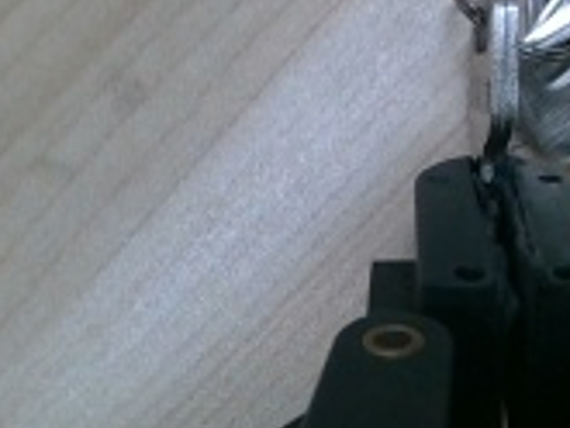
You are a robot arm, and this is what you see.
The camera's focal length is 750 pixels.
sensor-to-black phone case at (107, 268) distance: Not in view
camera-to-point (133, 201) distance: 4.6 inches
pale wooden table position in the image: (25, 25)
